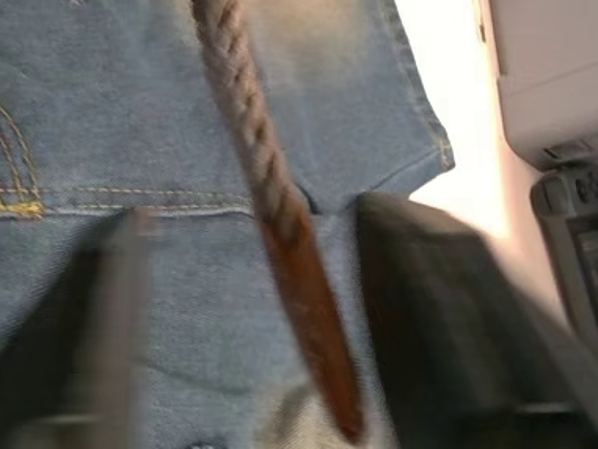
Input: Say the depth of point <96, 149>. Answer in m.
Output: Looks like 0.197 metres.
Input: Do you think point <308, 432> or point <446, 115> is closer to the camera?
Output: It looks like point <308, 432> is nearer.
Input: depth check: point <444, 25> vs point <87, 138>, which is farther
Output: Point <444, 25> lies farther out.
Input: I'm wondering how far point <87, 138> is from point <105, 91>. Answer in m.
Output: That's roughly 0.021 metres.
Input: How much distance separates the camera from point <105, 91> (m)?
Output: The depth is 0.205 metres.
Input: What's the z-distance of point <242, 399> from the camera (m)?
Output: Approximately 0.216 metres.
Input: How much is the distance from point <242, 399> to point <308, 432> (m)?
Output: I get 0.035 metres.
